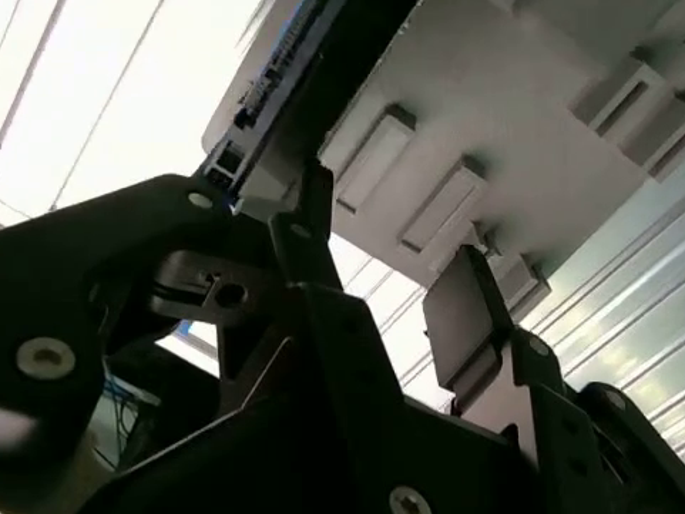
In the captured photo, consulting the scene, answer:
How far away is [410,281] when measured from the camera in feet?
1.113

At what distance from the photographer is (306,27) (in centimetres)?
13.0

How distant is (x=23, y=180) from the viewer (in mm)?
318

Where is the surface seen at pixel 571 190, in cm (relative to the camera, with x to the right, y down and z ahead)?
(12.3, -3.6, 30.1)

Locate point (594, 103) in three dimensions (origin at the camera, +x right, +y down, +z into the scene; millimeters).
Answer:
(120, -73, 268)

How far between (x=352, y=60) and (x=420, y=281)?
212mm

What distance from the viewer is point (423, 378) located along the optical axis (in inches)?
14.82

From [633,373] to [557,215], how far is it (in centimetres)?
13.7

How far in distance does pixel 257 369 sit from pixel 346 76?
0.239 ft

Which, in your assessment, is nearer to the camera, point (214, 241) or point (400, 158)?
point (214, 241)

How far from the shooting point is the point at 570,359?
363 mm

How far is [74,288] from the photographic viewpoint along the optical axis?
3.04 inches

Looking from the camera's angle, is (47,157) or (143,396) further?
(143,396)

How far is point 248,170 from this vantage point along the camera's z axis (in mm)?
145

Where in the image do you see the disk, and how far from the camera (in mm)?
(306, 66), 133 mm

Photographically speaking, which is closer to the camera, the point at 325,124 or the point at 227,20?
the point at 325,124

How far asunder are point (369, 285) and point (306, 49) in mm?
222

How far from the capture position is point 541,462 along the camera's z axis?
0.083m
